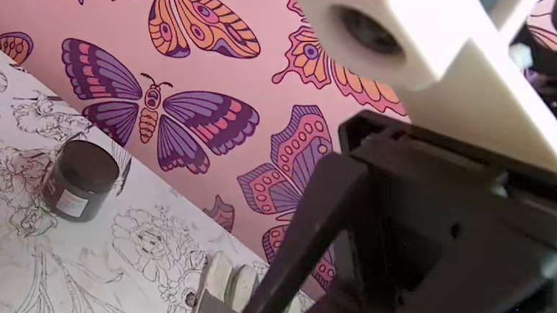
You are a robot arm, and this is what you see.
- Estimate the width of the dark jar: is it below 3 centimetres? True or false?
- False
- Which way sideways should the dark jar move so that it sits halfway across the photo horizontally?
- Right
